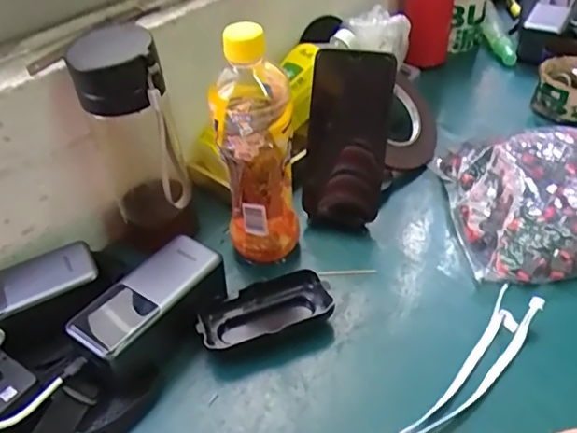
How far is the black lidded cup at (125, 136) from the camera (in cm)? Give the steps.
Endpoints: (101, 26), (172, 238)
True size ≈ 19.4 cm
Size in pixels = √((172 - 101)² + (238 - 26)²) = 224 px
Focal length ≈ 560 px
Distance = focal length × true size / size in pixels = 560 × 19.4 / 224 = 48.5 cm
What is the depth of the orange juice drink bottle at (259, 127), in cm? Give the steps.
Endpoints: (238, 22), (274, 262)
True size ≈ 20.1 cm
Size in pixels = √((274 - 238)² + (262 - 22)²) = 243 px
Distance = focal length × true size / size in pixels = 560 × 20.1 / 243 = 46.3 cm
